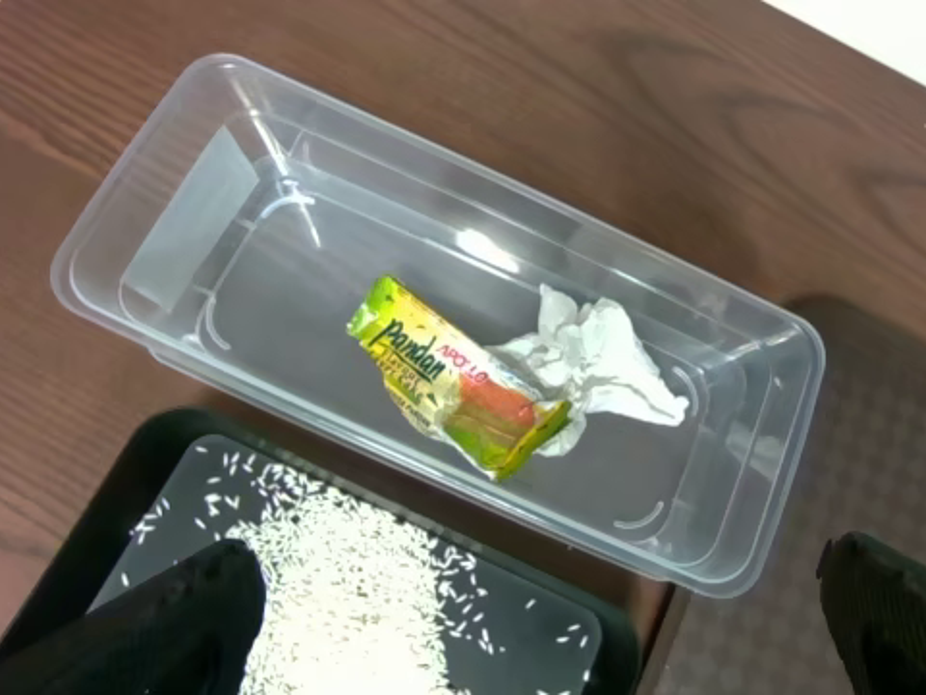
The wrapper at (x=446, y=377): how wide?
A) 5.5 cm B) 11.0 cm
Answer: A
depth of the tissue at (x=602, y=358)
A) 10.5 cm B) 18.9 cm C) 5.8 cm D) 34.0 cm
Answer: D
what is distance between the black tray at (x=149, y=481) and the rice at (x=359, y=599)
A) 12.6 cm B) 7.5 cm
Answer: A
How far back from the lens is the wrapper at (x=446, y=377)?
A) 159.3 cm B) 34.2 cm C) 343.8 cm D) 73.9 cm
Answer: B
